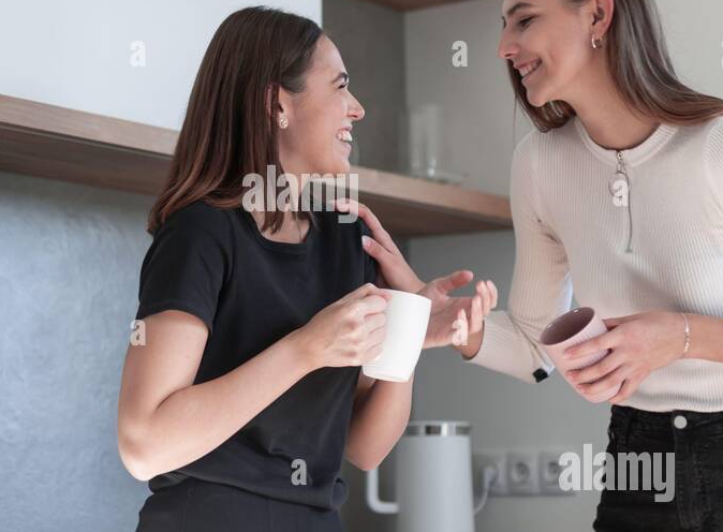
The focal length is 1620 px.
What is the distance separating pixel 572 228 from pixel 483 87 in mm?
1145

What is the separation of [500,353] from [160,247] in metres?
0.53

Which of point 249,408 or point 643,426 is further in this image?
point 643,426

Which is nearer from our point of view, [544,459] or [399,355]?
[399,355]

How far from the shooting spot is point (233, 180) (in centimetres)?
168

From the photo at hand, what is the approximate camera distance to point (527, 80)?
1.93 meters

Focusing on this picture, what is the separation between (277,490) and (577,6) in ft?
2.26

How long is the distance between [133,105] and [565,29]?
2.07ft

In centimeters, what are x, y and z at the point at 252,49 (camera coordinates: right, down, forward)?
(-12, -23, 173)

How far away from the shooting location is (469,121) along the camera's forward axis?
10.1 feet

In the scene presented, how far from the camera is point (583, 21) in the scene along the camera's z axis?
1.90 m

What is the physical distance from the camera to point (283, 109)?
5.70 ft

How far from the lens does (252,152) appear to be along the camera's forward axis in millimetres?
1689

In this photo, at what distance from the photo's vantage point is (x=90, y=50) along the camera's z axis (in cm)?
215

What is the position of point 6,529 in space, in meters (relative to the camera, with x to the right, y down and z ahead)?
(-0.51, 0.38, 2.34)

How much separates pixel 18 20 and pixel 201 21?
33 cm

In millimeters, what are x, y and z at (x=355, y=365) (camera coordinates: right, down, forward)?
(-6, 99, 1612)

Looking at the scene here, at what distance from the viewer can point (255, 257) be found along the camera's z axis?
1.65 metres

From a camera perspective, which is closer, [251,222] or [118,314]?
[251,222]

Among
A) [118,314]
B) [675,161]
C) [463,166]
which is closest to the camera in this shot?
[675,161]

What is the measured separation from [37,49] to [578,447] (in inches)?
49.8

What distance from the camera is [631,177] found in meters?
1.88

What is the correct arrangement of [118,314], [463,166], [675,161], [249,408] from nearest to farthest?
[249,408] < [675,161] < [118,314] < [463,166]
